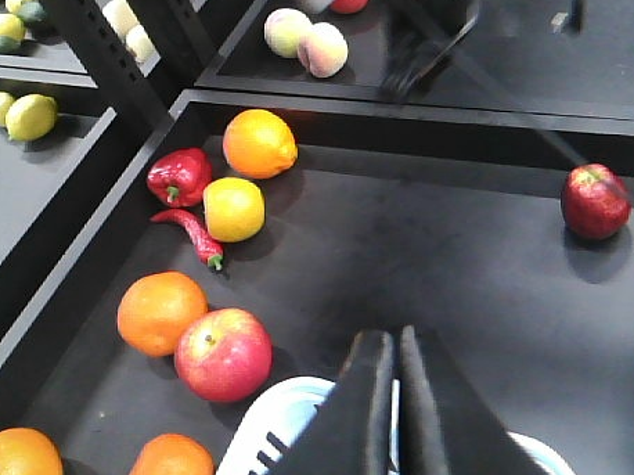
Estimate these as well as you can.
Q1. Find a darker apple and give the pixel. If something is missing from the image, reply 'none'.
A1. (594, 201)

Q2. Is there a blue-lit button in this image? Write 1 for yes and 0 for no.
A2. 0

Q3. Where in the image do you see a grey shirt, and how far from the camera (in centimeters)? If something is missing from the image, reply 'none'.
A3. none

